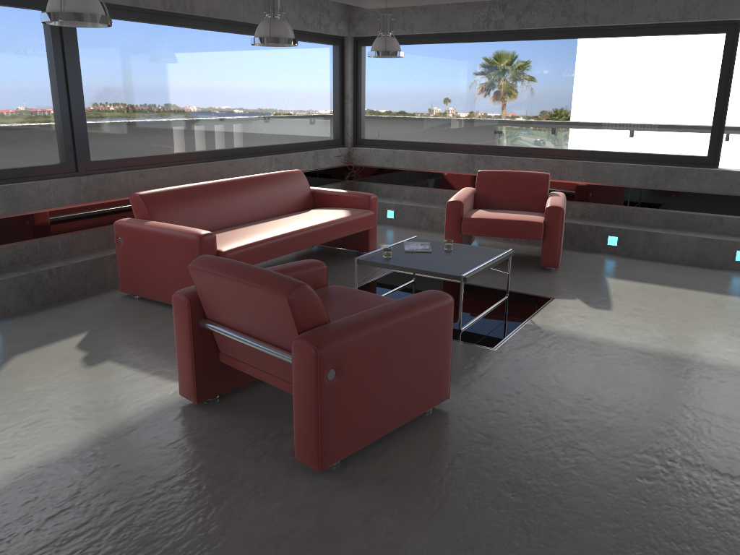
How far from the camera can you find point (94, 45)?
5776 mm

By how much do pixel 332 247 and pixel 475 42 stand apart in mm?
3224

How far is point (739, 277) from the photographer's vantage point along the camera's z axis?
6294mm

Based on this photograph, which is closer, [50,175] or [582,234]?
[50,175]

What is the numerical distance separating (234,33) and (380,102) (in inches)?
96.5

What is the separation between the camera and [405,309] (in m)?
3.20

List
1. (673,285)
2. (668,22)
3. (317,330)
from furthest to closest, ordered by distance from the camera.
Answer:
1. (668,22)
2. (673,285)
3. (317,330)

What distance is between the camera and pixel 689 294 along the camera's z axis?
5744mm

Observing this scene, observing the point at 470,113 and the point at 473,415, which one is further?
the point at 470,113

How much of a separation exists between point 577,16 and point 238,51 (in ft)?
12.6

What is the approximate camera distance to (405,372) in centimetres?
323

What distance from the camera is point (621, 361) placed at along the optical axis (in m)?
4.27

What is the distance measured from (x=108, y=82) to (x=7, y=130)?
1080 mm

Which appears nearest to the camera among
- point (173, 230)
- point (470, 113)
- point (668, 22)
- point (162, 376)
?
point (162, 376)

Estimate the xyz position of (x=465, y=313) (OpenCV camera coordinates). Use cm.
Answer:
(77, 29, 518)

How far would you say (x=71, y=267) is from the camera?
17.7 feet

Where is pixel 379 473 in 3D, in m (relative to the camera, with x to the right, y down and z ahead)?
(0.05, 0.91, 2.98)

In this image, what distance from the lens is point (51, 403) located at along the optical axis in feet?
11.9

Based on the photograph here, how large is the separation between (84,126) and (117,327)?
6.87ft

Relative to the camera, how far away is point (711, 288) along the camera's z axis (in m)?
5.93

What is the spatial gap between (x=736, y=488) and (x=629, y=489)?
0.49 meters

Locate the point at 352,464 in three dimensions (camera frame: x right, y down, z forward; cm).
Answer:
(-8, 89, 305)

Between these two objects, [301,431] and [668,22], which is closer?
[301,431]
